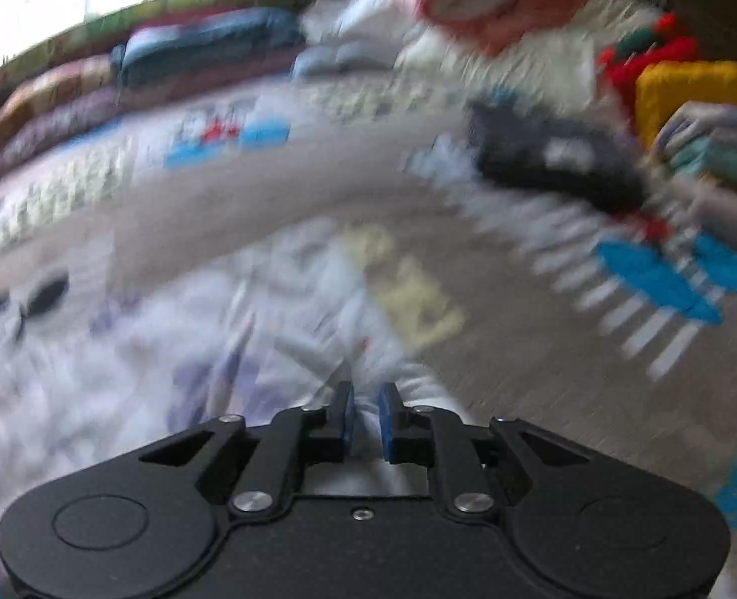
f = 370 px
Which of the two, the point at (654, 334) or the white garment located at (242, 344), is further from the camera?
the point at (654, 334)

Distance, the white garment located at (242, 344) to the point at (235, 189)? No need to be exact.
24 centimetres

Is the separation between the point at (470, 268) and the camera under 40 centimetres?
yes

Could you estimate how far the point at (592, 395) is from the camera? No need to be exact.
17 centimetres

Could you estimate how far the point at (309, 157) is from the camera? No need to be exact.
39 centimetres

